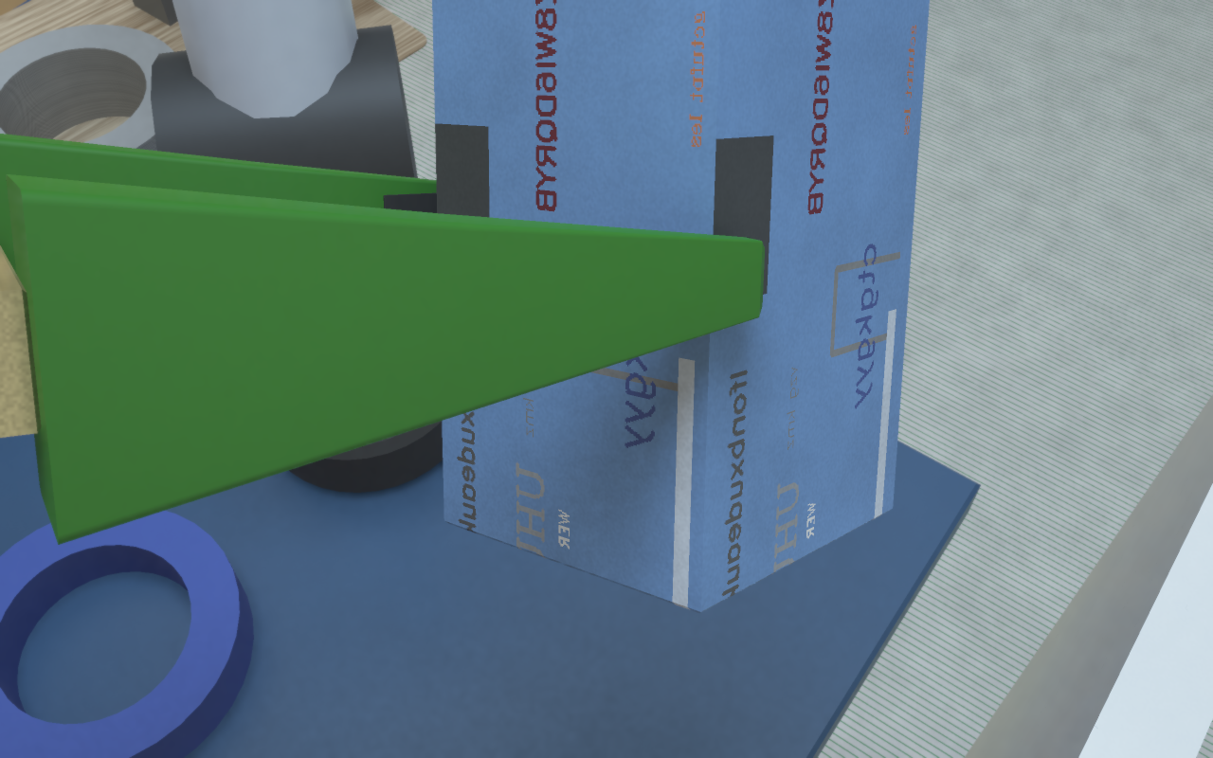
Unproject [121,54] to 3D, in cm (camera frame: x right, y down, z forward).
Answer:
(-25.7, -17.2, 65.1)

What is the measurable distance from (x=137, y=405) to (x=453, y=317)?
42 mm

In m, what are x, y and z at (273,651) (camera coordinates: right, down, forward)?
(-0.137, 0.112, 0.503)

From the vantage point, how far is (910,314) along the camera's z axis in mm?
1799

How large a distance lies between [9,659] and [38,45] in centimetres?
34.0

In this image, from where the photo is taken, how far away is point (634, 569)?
22.3cm

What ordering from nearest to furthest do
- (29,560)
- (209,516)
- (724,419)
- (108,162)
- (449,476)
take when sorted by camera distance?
(724,419)
(108,162)
(449,476)
(29,560)
(209,516)

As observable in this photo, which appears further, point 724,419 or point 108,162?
point 108,162

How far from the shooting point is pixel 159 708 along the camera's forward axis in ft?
1.522

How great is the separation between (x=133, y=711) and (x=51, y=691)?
5.4 cm

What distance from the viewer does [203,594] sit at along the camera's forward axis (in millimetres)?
492

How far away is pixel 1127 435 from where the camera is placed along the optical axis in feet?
5.486

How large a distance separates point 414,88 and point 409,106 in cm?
4.6

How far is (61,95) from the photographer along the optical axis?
2.197 ft

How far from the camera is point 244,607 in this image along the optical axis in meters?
0.497

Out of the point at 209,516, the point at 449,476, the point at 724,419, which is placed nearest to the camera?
the point at 724,419

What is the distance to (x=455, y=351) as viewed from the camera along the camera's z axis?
163 mm

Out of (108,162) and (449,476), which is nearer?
(108,162)

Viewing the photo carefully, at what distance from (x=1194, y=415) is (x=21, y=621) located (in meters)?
1.589

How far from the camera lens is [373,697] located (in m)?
0.491

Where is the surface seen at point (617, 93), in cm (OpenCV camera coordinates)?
(0.2, -4.8, 20.6)

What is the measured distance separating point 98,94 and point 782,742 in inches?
19.76

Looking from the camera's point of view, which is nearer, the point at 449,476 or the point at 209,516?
the point at 449,476
